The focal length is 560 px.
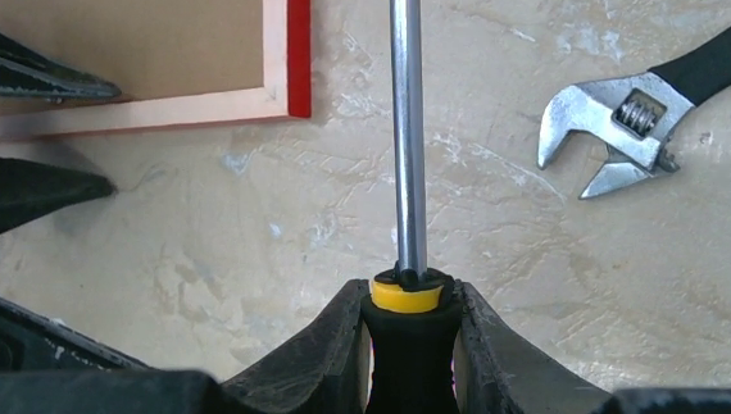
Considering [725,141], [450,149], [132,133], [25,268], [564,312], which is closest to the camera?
[725,141]

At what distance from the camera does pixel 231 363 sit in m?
0.338

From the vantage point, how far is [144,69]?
34.7 cm

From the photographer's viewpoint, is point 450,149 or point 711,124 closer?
point 711,124

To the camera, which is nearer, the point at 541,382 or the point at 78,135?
the point at 541,382

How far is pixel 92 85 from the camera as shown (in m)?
0.335

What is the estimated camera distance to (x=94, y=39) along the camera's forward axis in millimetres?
368

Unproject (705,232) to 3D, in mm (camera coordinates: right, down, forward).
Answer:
(137, 10, 211)

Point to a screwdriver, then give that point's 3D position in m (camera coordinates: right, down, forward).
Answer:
[405, 76], at (0.009, -0.028, 0.117)

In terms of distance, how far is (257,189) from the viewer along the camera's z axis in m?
0.323

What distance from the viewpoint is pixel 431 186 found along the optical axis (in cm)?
27.0

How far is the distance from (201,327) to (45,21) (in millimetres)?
233

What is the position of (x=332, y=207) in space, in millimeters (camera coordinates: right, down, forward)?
(-16, 0, 298)

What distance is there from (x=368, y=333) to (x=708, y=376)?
17.3 centimetres

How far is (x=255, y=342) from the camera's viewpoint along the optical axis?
1.078ft

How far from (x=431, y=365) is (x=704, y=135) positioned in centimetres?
16.6

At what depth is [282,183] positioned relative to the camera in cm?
31.4

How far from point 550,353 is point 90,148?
1.057ft
